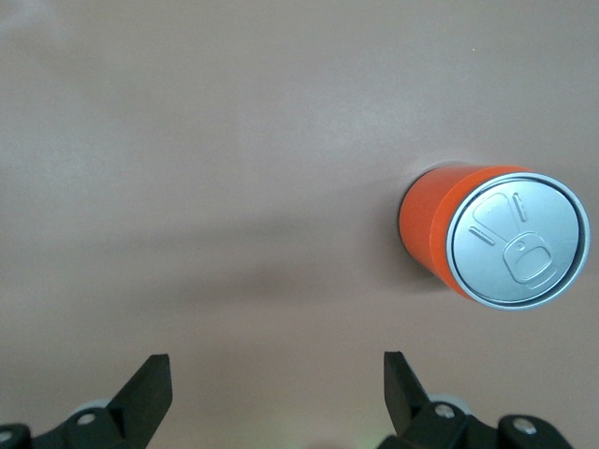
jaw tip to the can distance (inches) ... 14.1
